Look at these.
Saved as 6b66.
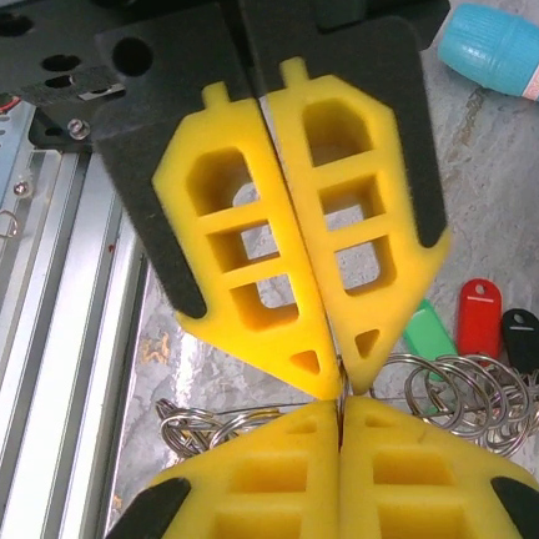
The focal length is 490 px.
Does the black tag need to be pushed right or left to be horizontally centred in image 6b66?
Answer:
left
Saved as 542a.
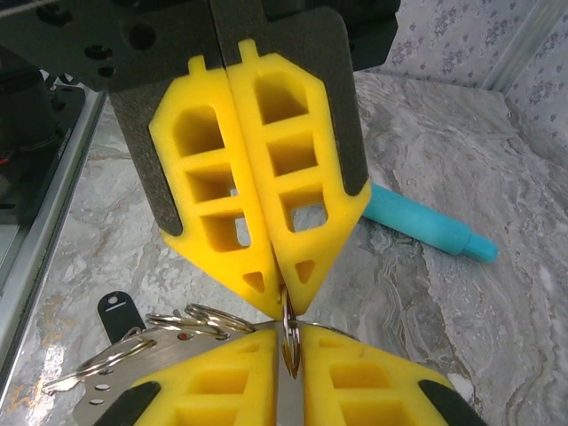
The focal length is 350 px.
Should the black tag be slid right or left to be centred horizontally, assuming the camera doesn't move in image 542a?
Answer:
right
